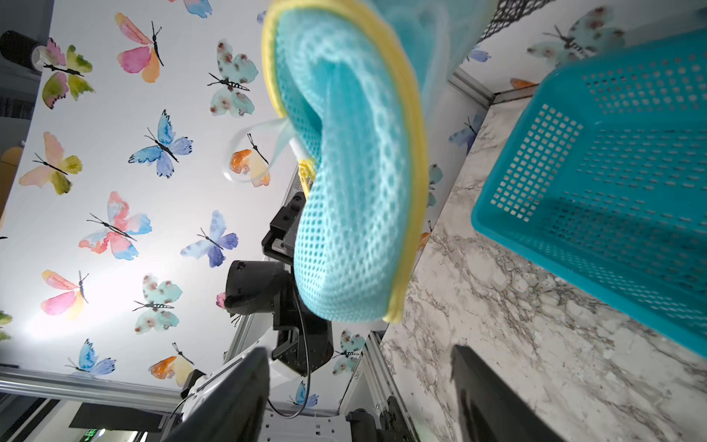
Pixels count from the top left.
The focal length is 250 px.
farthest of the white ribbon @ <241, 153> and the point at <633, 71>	white ribbon @ <241, 153>
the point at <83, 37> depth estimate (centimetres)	50
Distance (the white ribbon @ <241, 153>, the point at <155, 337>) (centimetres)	51
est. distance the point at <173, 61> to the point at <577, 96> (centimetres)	76
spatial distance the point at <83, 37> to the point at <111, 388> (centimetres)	75
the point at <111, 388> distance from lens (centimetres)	64
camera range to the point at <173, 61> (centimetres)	54
